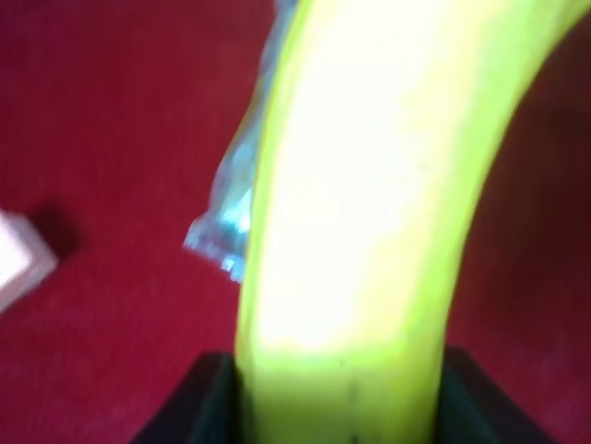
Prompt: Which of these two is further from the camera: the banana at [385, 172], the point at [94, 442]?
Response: the point at [94, 442]

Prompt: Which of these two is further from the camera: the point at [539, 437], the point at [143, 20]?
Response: the point at [143, 20]

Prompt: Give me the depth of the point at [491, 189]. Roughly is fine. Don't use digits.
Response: thirteen inches

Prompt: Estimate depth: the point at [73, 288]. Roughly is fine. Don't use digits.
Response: thirteen inches

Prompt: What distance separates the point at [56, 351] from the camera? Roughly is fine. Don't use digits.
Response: thirteen inches

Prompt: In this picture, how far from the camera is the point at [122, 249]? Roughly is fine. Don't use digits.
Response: thirteen inches

